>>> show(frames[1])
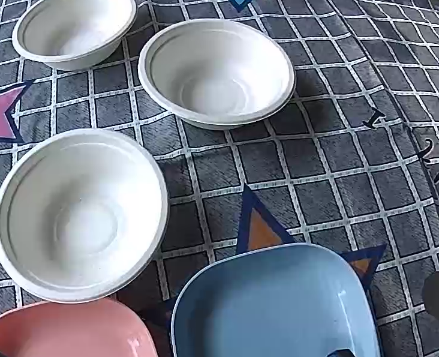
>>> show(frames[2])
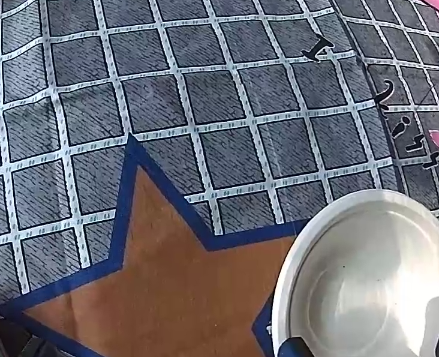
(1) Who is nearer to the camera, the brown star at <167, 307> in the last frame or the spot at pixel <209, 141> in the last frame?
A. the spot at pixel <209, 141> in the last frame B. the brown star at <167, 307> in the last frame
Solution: B. the brown star at <167, 307> in the last frame
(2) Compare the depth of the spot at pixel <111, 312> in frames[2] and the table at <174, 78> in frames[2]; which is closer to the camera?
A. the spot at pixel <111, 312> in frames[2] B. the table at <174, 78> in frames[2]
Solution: A. the spot at pixel <111, 312> in frames[2]
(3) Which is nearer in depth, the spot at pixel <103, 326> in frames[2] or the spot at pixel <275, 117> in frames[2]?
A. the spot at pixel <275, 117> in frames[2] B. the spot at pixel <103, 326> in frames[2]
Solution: B. the spot at pixel <103, 326> in frames[2]
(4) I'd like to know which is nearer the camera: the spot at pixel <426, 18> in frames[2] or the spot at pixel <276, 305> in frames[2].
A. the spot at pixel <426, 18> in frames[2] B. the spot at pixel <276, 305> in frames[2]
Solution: B. the spot at pixel <276, 305> in frames[2]
